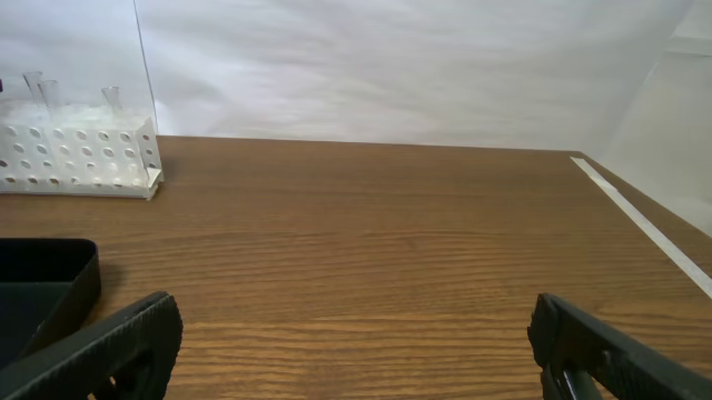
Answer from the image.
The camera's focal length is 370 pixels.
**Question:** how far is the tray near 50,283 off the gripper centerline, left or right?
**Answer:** That's 266 millimeters left.

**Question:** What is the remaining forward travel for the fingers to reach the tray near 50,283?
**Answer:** Estimated 164 millimeters.

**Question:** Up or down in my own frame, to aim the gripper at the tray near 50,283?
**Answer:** Move down.

